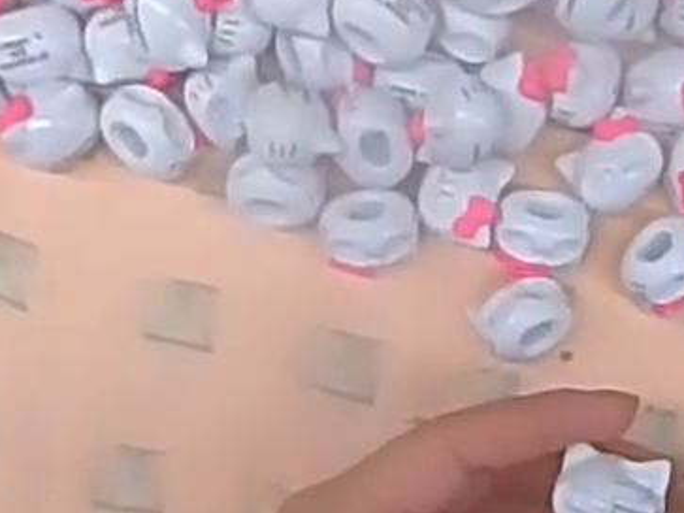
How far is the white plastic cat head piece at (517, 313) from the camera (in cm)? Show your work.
Edges: (473, 318), (573, 318)
Actual size ~ 2.7 cm
Size in pixels = 573 - 473 = 100 px
Focal length ~ 1340 px
Depth = focal length * actual size / size in pixels = 1340 * 2.7 / 100 = 36.2 cm
